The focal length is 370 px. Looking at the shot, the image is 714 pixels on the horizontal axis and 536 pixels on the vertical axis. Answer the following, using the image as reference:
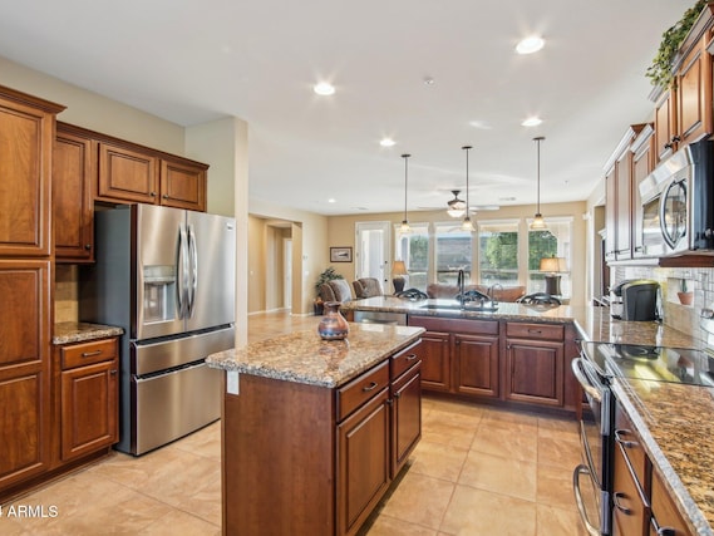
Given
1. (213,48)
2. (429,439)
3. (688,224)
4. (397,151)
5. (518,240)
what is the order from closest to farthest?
(688,224) → (213,48) → (429,439) → (397,151) → (518,240)

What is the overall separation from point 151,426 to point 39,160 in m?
1.85

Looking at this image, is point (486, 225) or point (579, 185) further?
point (486, 225)

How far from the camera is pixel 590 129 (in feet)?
11.8

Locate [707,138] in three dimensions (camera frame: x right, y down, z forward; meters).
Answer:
(1.30, -0.48, 1.34)

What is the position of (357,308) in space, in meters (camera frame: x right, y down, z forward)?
(0.01, 0.41, 3.83)

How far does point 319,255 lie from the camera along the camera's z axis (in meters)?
10.2

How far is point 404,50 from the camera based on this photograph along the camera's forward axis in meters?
2.30

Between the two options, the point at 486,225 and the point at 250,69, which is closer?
the point at 250,69

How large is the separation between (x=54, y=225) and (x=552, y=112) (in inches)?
151

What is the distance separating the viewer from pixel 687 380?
1.38 meters

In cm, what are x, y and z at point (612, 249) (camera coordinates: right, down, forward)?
(199, -14, 283)

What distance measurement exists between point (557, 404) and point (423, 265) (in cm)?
647

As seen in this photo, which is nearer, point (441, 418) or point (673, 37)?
point (673, 37)

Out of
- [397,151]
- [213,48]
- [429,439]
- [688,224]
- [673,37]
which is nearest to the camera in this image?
[688,224]

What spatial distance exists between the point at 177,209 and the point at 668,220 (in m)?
3.19

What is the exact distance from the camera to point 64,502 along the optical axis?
215 centimetres

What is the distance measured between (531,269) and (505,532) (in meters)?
7.31

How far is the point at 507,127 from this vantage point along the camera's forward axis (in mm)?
3559

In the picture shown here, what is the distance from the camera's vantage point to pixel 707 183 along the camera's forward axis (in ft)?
4.27

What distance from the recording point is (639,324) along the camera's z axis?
8.71 feet

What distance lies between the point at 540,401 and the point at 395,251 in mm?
6733

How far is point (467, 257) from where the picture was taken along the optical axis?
8.94 metres
